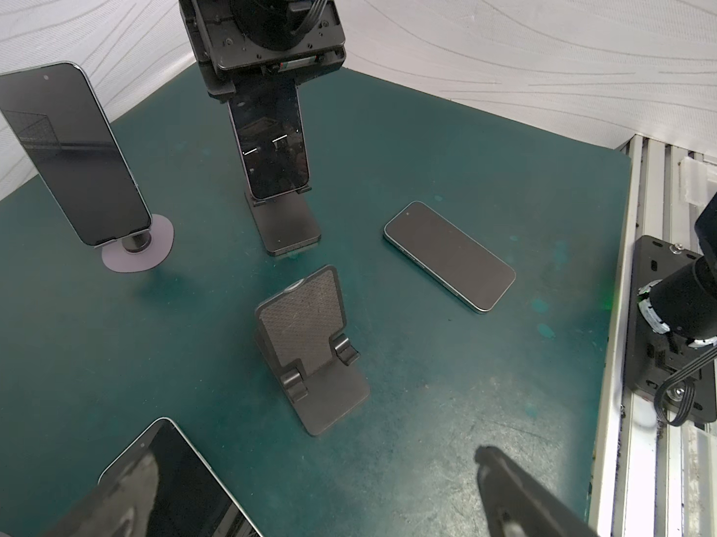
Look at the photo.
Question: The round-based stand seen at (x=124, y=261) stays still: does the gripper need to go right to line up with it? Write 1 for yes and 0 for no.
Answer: 0

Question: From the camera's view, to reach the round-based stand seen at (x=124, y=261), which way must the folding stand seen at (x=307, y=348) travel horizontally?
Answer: left

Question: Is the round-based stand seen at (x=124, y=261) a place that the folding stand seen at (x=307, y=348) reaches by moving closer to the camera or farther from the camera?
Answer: farther

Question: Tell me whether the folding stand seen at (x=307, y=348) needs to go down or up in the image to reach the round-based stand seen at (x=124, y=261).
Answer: up

